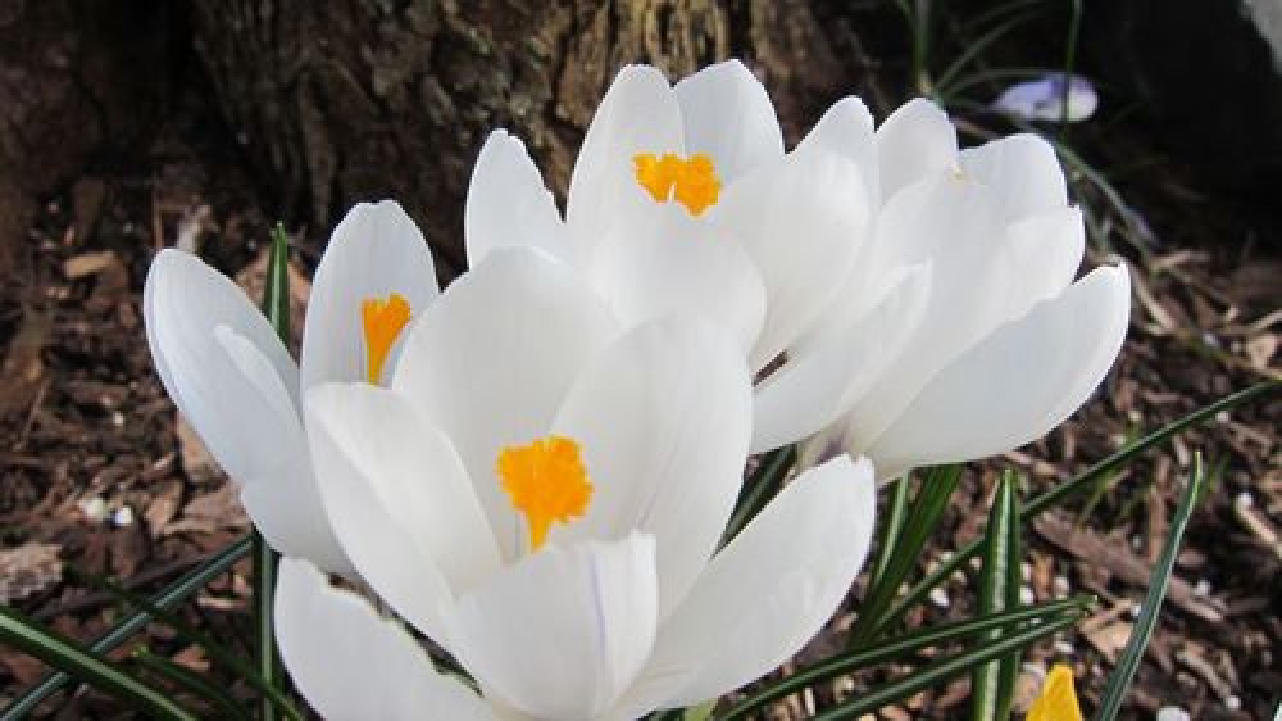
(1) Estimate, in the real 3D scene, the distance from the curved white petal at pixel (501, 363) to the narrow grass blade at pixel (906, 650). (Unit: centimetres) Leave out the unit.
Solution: 8.1
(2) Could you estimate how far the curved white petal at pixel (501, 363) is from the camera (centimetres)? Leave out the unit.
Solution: 27.0
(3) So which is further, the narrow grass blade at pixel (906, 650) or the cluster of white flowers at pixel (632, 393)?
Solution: narrow grass blade
